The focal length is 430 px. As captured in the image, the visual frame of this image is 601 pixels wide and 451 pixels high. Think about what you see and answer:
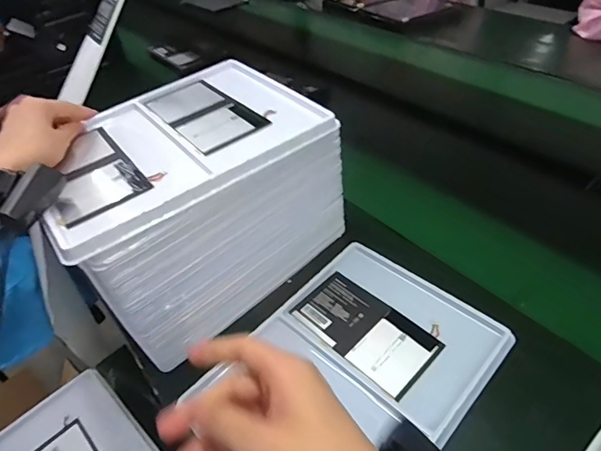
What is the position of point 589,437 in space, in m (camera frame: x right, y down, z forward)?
(0.273, 0.200, 0.410)

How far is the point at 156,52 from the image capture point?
1193 mm

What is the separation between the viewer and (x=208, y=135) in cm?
50.8

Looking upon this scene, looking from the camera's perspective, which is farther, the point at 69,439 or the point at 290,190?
the point at 69,439

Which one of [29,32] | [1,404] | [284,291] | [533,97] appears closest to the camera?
[284,291]

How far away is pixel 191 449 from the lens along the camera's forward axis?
271 millimetres

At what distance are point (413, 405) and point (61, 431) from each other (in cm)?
51.0

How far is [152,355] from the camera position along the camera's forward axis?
1.633ft

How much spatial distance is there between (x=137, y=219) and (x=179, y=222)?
0.043m

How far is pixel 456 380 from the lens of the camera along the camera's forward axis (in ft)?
1.551

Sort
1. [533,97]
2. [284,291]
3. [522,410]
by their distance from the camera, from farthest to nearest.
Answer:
[533,97]
[284,291]
[522,410]

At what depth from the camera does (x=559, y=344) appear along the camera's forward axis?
0.471 m

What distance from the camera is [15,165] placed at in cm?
43.5

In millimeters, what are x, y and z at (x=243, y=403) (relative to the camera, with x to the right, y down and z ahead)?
(-36, 113, 275)

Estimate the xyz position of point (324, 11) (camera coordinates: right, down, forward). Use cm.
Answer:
(8.1, -71.3, 145.0)

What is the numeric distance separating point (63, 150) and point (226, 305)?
0.265 m

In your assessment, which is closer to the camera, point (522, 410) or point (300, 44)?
point (522, 410)

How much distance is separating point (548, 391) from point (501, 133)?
0.819 meters

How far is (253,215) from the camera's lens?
0.506 metres

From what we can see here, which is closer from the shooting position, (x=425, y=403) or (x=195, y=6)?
(x=425, y=403)

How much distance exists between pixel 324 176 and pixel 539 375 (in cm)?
33.2

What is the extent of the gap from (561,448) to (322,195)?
0.373 m

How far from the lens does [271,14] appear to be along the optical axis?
4.980 ft
